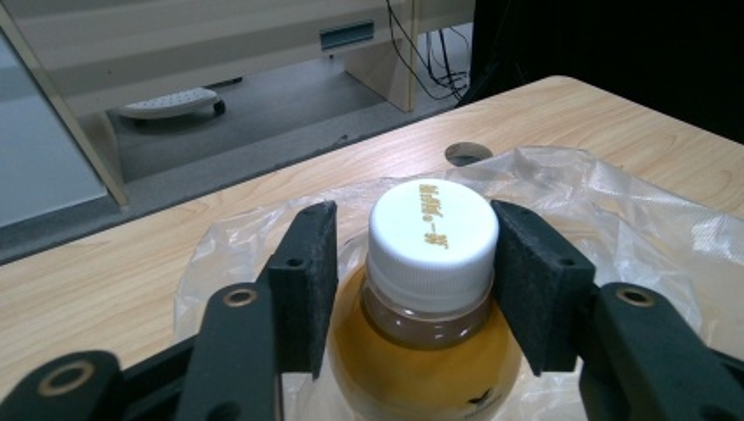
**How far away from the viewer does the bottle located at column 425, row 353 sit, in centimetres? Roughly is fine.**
Close to 8 cm.

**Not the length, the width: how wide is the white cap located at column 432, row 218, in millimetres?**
Roughly 26 mm.

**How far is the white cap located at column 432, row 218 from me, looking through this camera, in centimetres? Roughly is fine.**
It's 8 cm away.

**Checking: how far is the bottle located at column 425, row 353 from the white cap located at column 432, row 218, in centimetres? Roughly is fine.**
Close to 3 cm.

